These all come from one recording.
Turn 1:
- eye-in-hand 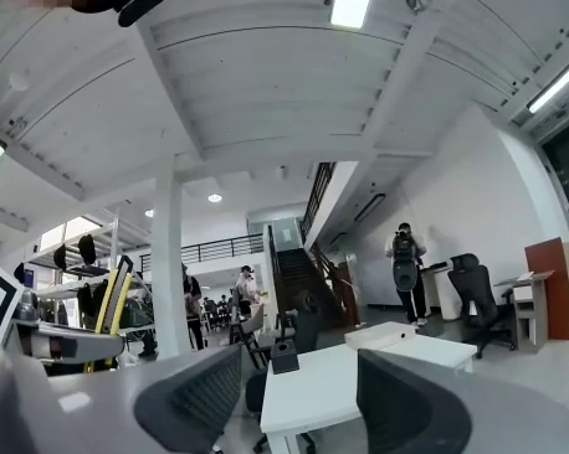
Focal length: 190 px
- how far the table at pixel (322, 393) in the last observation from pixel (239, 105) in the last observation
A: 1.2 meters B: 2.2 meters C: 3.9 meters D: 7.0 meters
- B
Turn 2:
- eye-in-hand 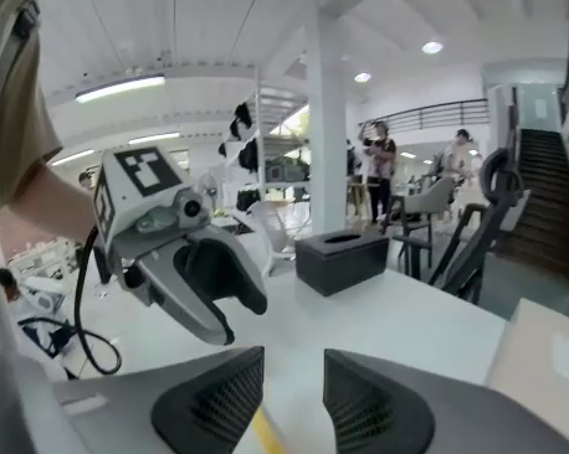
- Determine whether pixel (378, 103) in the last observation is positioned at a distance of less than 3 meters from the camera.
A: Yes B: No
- B
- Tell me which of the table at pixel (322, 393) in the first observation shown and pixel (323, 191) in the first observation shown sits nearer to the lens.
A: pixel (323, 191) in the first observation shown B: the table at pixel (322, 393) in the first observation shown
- B
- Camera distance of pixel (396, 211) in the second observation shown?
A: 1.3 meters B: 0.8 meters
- A
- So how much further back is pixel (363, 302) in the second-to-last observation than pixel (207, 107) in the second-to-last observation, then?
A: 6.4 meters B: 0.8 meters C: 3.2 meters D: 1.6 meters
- C
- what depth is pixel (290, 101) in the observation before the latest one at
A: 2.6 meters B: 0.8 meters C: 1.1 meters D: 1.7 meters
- D
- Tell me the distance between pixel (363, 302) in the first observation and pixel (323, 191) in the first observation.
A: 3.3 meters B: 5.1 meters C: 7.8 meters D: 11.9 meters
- A
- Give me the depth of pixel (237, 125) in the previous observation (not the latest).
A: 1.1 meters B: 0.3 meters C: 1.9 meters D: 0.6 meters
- C
